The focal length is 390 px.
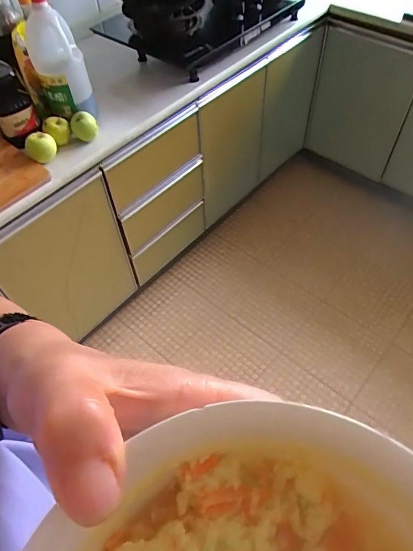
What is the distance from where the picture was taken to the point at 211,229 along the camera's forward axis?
1.874 meters

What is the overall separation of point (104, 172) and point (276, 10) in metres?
0.714

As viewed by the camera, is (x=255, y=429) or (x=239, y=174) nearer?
(x=255, y=429)

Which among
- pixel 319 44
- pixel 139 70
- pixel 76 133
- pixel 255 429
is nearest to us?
pixel 255 429

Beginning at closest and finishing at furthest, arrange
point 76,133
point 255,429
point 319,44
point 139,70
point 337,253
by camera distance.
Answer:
point 255,429
point 76,133
point 139,70
point 319,44
point 337,253

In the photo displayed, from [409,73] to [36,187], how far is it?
1317 millimetres

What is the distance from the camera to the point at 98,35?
1.113 meters

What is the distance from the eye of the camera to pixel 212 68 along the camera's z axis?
1.122 metres

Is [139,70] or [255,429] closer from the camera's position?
[255,429]

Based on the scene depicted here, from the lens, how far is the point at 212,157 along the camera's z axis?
1528mm

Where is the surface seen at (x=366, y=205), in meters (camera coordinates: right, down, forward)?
(0.738, -0.322, 1.805)

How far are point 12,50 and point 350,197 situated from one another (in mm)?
1475

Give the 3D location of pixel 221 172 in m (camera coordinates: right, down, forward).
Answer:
(0.064, -0.435, 1.659)

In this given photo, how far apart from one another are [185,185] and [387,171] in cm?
96.8

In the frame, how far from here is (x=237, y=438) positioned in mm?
131

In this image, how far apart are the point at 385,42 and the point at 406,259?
0.839m

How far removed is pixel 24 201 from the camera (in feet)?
2.922

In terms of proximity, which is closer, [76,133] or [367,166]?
[76,133]

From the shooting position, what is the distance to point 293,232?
1.811m

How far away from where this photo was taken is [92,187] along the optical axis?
112.4cm

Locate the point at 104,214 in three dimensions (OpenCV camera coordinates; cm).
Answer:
(-31.5, -18.8, 120.8)

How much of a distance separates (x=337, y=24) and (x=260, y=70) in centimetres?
30.4

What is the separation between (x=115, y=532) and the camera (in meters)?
0.132
